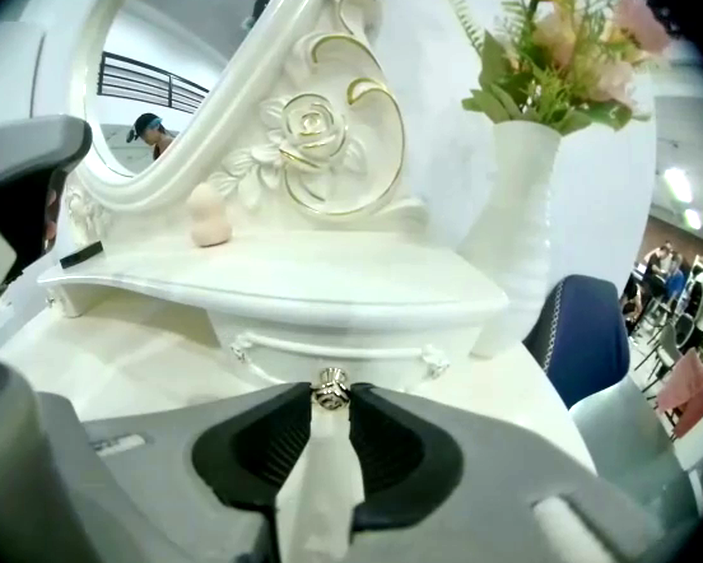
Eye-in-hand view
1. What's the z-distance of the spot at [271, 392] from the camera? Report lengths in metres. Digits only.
0.082
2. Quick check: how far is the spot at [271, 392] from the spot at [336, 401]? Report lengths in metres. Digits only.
0.037
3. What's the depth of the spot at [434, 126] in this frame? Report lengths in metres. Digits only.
0.148
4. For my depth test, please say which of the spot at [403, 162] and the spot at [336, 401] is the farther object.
spot at [403, 162]
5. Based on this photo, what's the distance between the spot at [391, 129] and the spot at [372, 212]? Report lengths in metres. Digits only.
0.079
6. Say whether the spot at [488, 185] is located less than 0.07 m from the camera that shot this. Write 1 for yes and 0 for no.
0
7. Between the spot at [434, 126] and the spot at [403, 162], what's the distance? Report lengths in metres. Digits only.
0.050
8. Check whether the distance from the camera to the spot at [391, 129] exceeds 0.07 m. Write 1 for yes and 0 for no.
1
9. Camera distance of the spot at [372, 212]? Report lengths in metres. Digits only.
0.185
